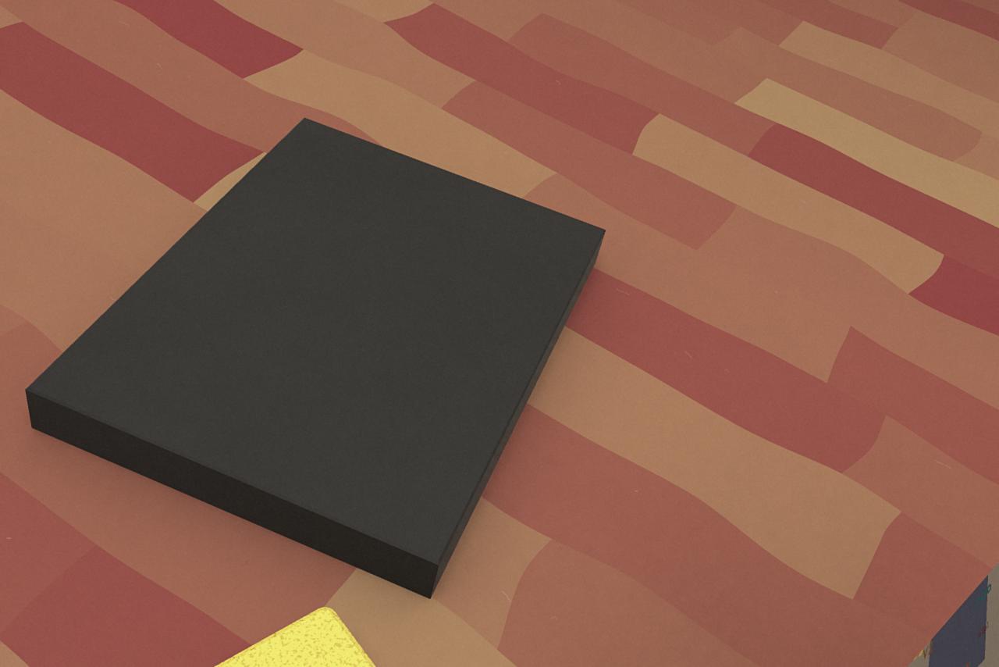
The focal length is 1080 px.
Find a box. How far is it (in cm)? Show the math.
Location: (331, 351)
Edges: (158, 260), (520, 415)
Size in the image = √((520 - 158)² + (415 - 260)²) = 394 px
Actual size ≈ 15.2 cm
Distance from the camera = focal length × actual size / size in the image = 1080 × 15.2 / 394 = 41.7 cm
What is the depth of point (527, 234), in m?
0.468
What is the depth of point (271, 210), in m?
0.447
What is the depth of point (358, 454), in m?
0.363
